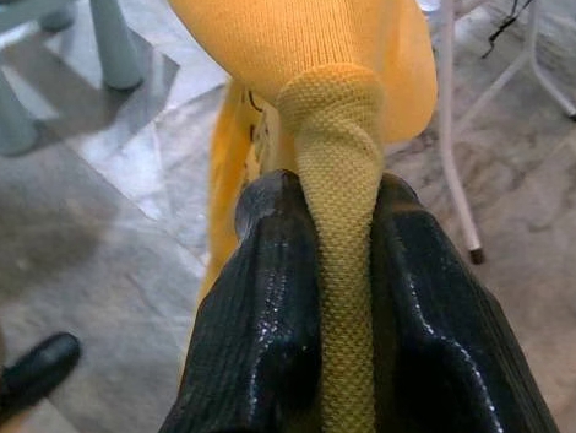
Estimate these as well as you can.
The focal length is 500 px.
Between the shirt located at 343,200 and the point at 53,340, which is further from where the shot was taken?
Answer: The point at 53,340 is further.
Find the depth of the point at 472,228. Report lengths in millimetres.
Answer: Looks like 952 millimetres.
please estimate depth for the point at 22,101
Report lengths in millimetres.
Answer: 996 millimetres, roughly.
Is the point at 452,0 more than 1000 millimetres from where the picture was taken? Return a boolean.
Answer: False
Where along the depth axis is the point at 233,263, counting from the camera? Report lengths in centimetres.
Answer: Roughly 6.6 centimetres from the viewpoint.
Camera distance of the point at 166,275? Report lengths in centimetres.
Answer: 87.3 centimetres from the camera.
